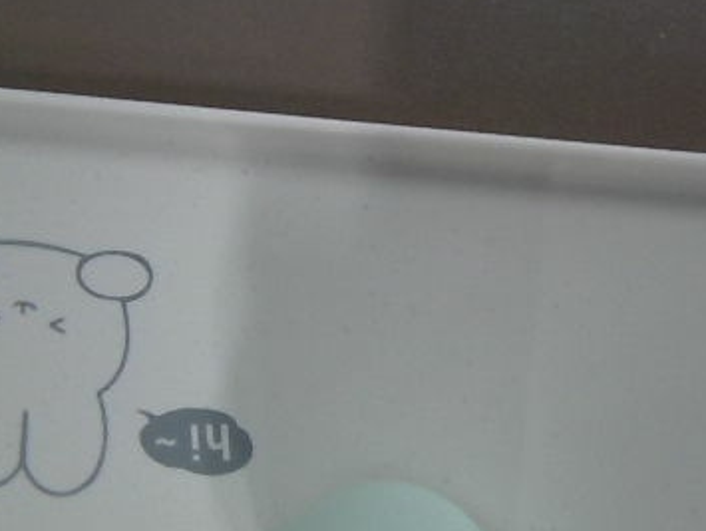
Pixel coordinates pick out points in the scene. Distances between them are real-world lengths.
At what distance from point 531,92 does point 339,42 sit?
47 millimetres

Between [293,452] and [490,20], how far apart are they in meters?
0.112

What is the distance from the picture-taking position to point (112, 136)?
226 millimetres

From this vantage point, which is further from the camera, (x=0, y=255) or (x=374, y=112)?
(x=0, y=255)

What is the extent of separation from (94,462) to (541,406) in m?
0.112

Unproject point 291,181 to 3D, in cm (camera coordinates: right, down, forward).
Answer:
(-1.4, -2.0, 21.8)

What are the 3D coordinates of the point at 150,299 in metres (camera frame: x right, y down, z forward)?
(-0.049, 0.008, 0.228)

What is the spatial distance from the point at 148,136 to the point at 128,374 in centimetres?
5.9

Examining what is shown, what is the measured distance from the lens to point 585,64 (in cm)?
20.3

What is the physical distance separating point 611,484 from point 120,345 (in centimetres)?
12.2

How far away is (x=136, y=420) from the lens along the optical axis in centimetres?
23.2

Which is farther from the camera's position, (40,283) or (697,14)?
(40,283)

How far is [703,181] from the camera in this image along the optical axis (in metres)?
0.196

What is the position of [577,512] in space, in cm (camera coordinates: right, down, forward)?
(5.2, 5.7, 20.9)

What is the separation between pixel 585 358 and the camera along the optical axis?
206 millimetres

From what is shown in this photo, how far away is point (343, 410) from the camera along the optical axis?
220 mm

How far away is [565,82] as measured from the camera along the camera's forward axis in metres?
0.204

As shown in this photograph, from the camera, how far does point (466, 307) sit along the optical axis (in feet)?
0.692

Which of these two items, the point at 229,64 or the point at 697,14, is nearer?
the point at 697,14

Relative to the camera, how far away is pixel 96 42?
228 mm

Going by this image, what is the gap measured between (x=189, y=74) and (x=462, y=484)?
117mm
